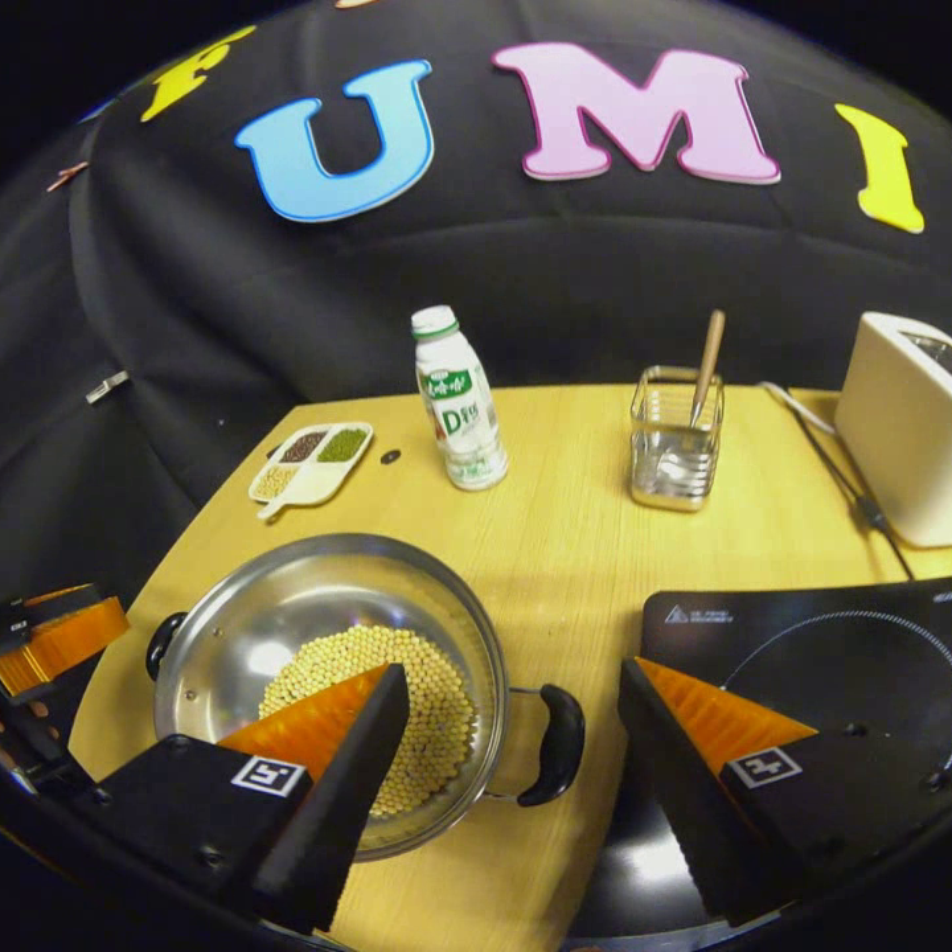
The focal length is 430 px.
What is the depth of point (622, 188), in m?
0.442
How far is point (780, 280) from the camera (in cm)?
48.7
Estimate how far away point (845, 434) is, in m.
0.367
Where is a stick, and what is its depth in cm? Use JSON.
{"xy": [710, 358], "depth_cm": 35.8}
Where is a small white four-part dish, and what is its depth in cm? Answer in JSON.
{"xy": [312, 462], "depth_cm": 52.6}
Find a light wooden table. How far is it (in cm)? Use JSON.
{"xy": [573, 528], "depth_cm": 38.5}
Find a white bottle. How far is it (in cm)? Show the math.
Pixel: (459, 397)
Edge pixels: (427, 408), (490, 387)
Apparent size = sqrt((490 - 427)^2 + (408 - 387)^2) = 66 px
True size ≈ 6.2 cm
Distance = focal length * true size / apparent size = 430 * 6.2 / 66 = 40.4 cm
